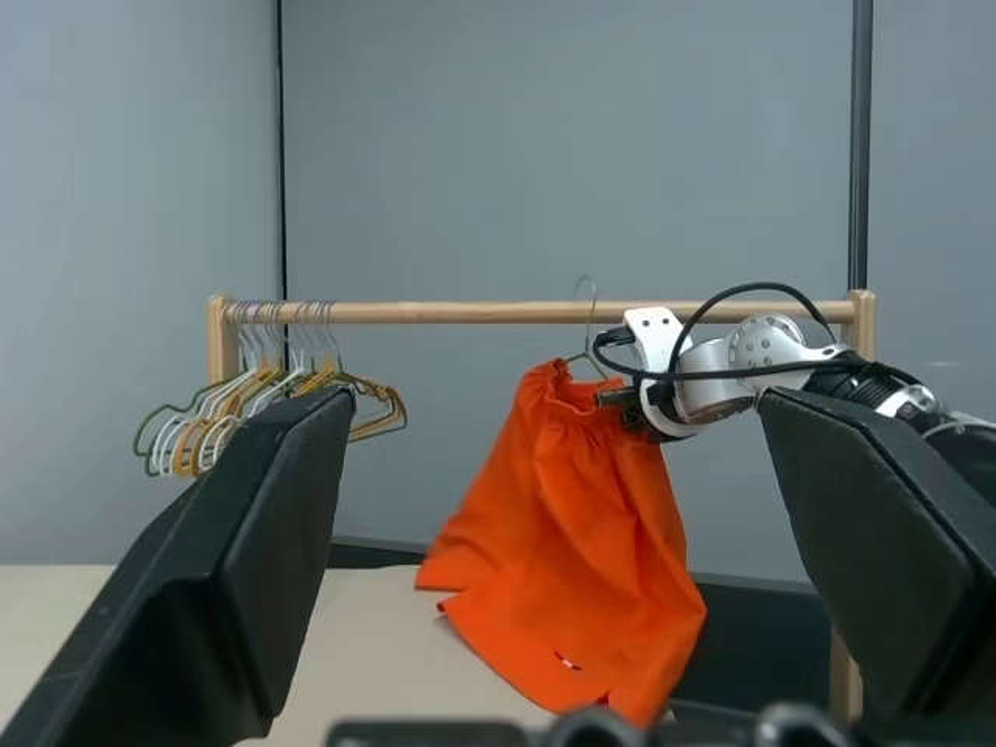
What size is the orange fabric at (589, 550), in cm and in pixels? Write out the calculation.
Actual size ≈ 23.2 cm
Endpoints: (515, 687), (647, 444)
Size in the image = √((647 − 515)² + (687 − 444)²) = 277 px
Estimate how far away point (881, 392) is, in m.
0.337
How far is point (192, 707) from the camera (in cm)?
6.3
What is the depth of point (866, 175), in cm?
120.2
